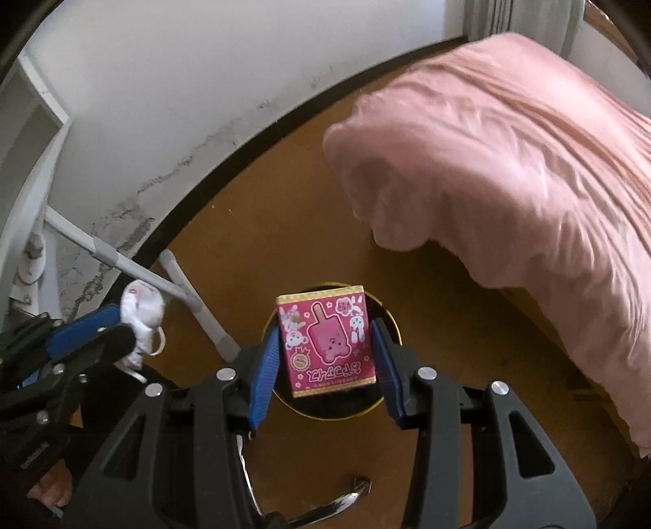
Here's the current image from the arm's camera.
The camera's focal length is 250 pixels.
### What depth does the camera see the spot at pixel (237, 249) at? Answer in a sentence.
Along the camera's viewing axis, the spot at pixel (237, 249) is 0.796 m out.

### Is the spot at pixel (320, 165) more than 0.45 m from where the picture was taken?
yes

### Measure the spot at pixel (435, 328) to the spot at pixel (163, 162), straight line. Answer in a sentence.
The straight-line distance between the spot at pixel (435, 328) and the spot at pixel (163, 162) is 1.007 m.

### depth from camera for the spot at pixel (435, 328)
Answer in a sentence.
The spot at pixel (435, 328) lies at roughly 0.616 m from the camera.

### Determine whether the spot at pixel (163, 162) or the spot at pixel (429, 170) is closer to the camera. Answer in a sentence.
Of the spot at pixel (163, 162) and the spot at pixel (429, 170), nearest the camera position is the spot at pixel (429, 170).

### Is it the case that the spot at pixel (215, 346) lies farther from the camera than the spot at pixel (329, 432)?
yes

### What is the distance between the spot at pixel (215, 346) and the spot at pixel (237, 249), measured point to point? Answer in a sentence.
Taking depth into account, the spot at pixel (215, 346) and the spot at pixel (237, 249) are 0.327 m apart.

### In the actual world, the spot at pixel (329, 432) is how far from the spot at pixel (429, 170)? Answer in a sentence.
A string stretched from the spot at pixel (329, 432) to the spot at pixel (429, 170) would measure 0.643 m.

